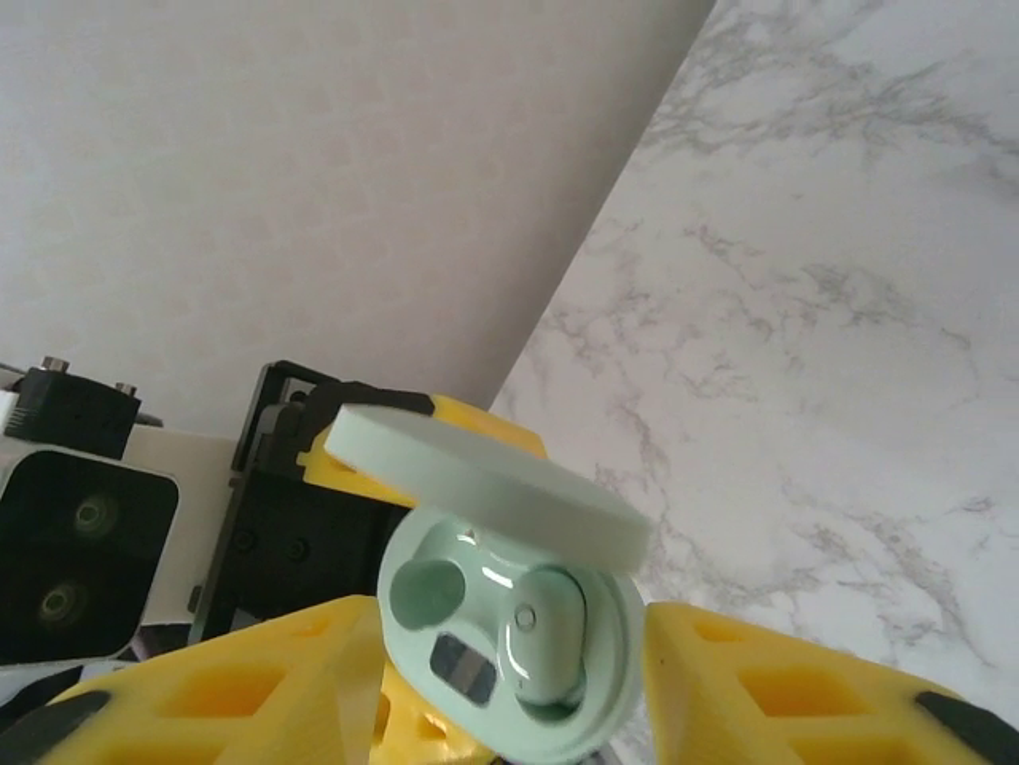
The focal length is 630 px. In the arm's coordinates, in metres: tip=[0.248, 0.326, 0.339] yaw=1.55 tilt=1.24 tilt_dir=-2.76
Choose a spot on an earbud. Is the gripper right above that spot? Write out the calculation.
Earbud: at (542, 630)
Where the gripper would land: (573, 639)
Offset right in the image ≈ -0.004 m
Offset up in the image ≈ 0.002 m
Image right, in the arm's axes = (cos(yaw), sin(yaw)) = (cos(1.55), sin(1.55)) = (0.021, 1.000)
Image up, in the arm's axes = (-sin(yaw), cos(yaw)) = (-1.000, 0.021)
Move = offset right × image right + offset up × image up = -0.004 × (0.021, 1.000) + 0.002 × (-1.000, 0.021) = (-0.002, -0.004) m
New position = tip + move = (0.248, 0.326) + (-0.002, -0.004) = (0.246, 0.322) m
Distance to move = √((-0.002)² + (-0.004)²) = 0.004 m
Lined up (within 0.02 m)? 0.004 < 0.02, so yes
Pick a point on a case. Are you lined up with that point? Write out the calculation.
Case: at (597, 702)
Where the gripper would land: (573, 639)
Offset right in the image ≈ -0.001 m
Offset up in the image ≈ -0.008 m
Image right, in the arm's axes = (cos(yaw), sin(yaw)) = (cos(1.55), sin(1.55)) = (0.021, 1.000)
Image up, in the arm's axes = (-sin(yaw), cos(yaw)) = (-1.000, 0.021)
Move = offset right × image right + offset up × image up = -0.001 × (0.021, 1.000) + (-0.008) × (-1.000, 0.021) = (0.008, -0.001) m
New position = tip + move = (0.248, 0.326) + (0.008, -0.001) = (0.256, 0.325) m
Distance to move = √(0.008² + (-0.001)²) = 0.008 m
Lined up (within 0.02 m)? 0.008 < 0.02, so yes
